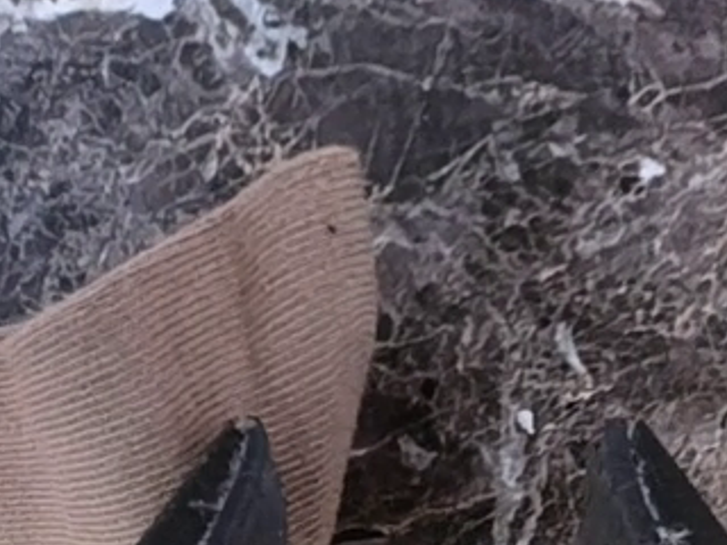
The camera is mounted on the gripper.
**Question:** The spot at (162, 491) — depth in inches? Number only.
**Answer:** 3.9

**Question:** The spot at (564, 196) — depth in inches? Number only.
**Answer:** 4.7

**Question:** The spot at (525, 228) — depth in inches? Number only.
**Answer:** 4.8

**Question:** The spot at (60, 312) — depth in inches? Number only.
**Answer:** 3.8

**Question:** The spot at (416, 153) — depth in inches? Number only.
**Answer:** 4.9

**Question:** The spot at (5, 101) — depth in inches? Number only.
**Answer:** 5.7

